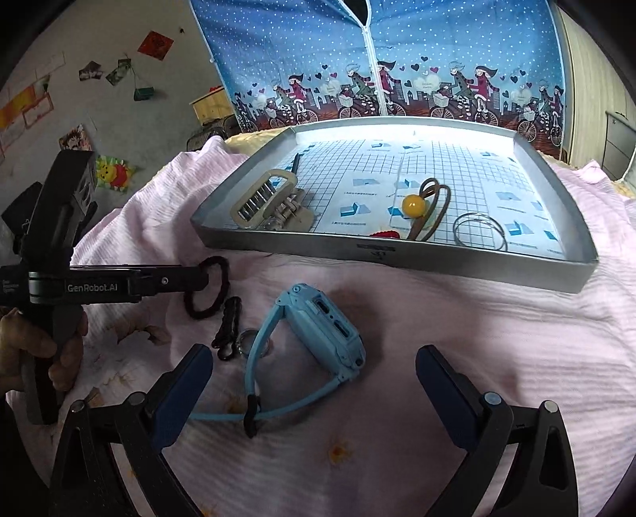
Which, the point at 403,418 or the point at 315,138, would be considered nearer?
the point at 403,418

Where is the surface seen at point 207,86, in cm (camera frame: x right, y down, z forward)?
(-110.2, -197.2, 177.3)

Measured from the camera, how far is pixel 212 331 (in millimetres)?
157

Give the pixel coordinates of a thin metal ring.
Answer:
[249, 342]

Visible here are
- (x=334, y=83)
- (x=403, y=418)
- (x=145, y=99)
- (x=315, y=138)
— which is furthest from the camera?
(x=145, y=99)

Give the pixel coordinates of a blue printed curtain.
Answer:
(398,60)

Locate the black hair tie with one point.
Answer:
(209, 288)

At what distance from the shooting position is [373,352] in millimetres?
119

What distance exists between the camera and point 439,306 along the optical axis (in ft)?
0.400

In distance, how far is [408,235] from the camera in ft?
0.556

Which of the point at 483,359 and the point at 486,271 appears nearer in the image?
the point at 483,359

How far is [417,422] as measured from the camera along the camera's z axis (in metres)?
0.089

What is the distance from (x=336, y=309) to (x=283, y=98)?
43.45 inches

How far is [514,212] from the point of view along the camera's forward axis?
15.6 centimetres

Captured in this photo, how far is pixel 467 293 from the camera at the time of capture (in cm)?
12.3

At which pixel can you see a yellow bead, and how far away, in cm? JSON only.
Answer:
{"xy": [413, 205], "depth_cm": 16.3}

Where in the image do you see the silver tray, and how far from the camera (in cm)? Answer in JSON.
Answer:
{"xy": [417, 263], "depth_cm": 13.9}

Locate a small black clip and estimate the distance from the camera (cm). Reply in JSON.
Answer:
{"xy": [229, 328], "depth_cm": 15.1}

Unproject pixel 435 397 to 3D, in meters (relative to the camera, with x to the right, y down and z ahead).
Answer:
(0.048, 0.048, 0.080)

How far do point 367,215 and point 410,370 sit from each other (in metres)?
0.133

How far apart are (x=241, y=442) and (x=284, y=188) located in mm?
174

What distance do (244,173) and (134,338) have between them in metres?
0.230

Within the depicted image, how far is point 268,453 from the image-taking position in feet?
0.299
